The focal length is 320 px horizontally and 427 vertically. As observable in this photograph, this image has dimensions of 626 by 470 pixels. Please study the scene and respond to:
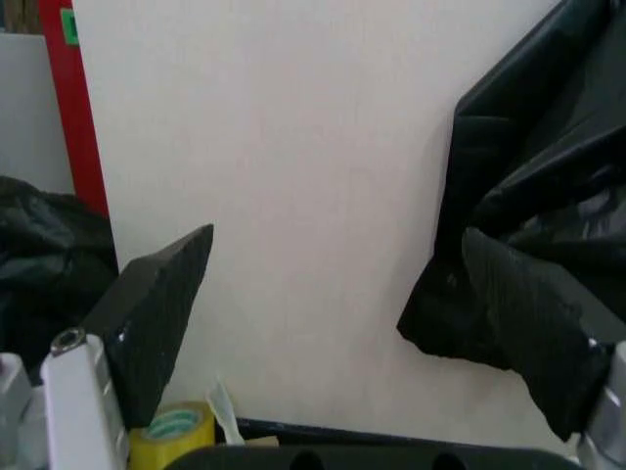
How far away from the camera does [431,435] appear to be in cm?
51.4

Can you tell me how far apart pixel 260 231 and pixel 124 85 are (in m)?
0.216

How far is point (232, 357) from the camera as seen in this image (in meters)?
0.498

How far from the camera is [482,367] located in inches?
18.52

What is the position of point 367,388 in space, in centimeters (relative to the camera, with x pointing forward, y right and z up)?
(49.5, 8.5, -17.6)

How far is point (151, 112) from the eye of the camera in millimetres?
396

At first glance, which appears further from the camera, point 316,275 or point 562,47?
point 316,275

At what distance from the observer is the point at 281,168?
0.406m

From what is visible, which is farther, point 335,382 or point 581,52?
point 335,382

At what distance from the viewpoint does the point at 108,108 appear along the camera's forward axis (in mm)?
398

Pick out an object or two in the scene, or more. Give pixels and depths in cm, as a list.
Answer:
- bag (548, 165): 31.9 cm

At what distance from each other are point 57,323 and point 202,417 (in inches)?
8.68

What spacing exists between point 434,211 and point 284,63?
9.14 inches

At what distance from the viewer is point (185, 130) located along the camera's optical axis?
1.312 feet

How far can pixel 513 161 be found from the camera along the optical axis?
1.174 feet

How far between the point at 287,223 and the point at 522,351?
0.352 metres

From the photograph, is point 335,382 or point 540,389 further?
point 335,382

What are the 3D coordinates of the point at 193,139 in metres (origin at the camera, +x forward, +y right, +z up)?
(0.403, -0.153, 0.094)
